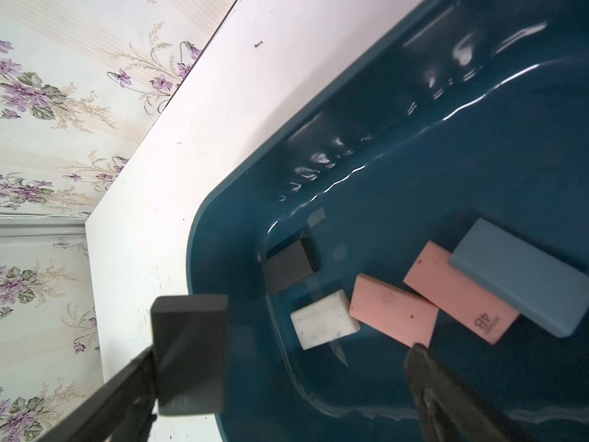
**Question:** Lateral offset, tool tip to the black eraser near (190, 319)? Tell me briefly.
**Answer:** Maybe 1.2 inches to the left.

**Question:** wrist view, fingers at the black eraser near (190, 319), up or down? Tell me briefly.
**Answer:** Direction: up.

